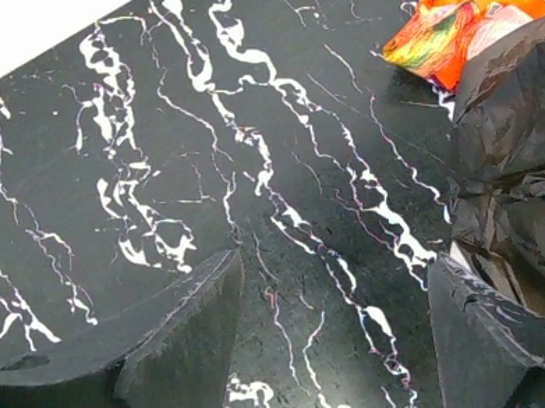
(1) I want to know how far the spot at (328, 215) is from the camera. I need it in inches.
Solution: It's about 16.5 in away.
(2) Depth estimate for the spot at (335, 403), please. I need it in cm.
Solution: Looks like 39.1 cm.
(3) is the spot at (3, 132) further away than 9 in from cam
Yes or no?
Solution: yes
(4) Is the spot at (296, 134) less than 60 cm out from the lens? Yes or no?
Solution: yes
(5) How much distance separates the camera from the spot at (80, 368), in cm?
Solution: The camera is 7.4 cm from the spot at (80, 368).
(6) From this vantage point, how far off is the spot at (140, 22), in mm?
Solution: Depth: 477 mm.
